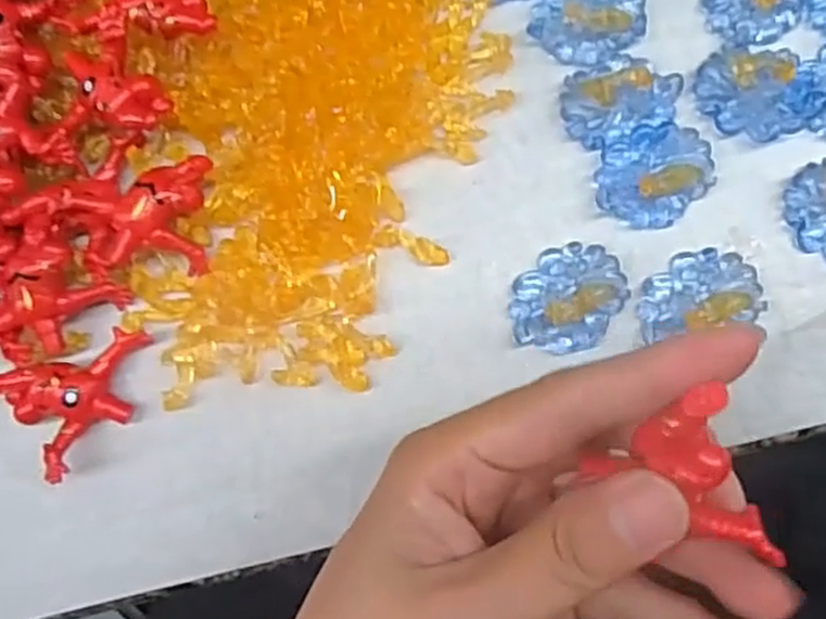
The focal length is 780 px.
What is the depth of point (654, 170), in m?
0.236
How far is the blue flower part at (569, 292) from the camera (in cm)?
24.2
